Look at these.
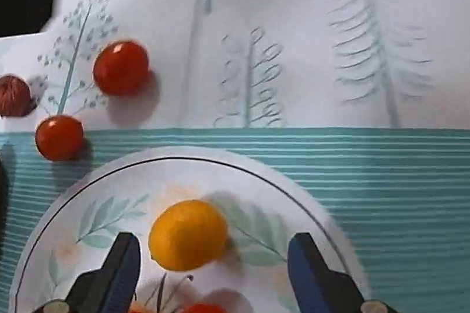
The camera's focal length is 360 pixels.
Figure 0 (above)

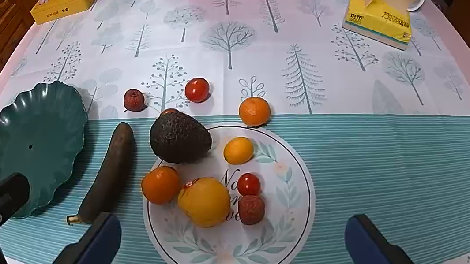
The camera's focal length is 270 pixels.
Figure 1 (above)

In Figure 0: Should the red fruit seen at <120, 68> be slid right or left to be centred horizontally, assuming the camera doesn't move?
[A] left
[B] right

B

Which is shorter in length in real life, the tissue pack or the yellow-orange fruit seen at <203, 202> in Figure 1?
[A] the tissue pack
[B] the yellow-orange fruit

B

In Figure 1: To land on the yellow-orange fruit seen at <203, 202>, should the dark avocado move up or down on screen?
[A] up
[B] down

B

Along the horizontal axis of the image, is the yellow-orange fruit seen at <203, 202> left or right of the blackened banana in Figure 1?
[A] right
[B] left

A

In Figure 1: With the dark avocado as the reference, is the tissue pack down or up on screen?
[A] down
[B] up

B

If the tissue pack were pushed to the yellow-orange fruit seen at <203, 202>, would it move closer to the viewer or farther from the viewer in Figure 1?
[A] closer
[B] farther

A

